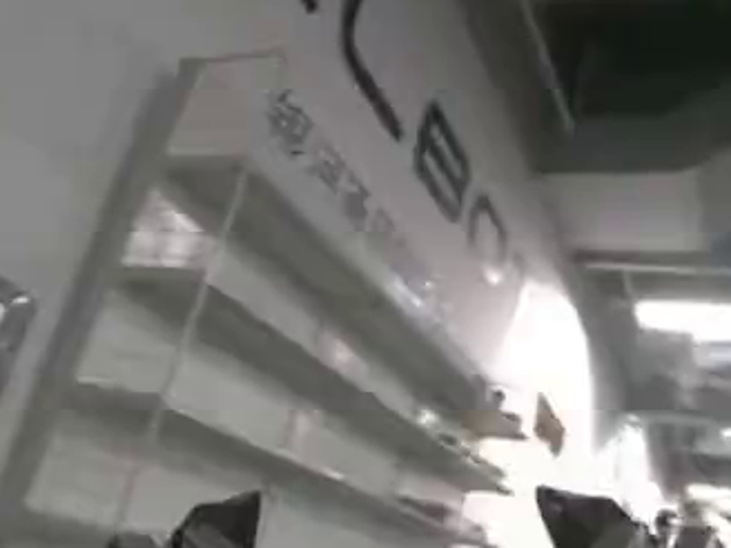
Question: Looking at this photo, would you say pixel (417, 540) is nearer to the camera than pixel (221, 333)?
Answer: no

Question: Tell me the distance from the viewpoint to pixel (379, 326).
Answer: 2.98 meters.

Question: As seen in the photo, which lies farther from the camera: pixel (609, 239) or pixel (237, 1)?
Answer: Pixel (609, 239), I'd say.

Question: Estimate the distance between the camera and pixel (375, 143).
Answer: Maybe 3.21 meters.

Question: What distance is there between pixel (609, 239) and pixel (221, 333)?
Answer: Estimated: 4.47 meters.

Question: what depth is pixel (375, 81) at
Answer: I'd estimate 3.19 meters.

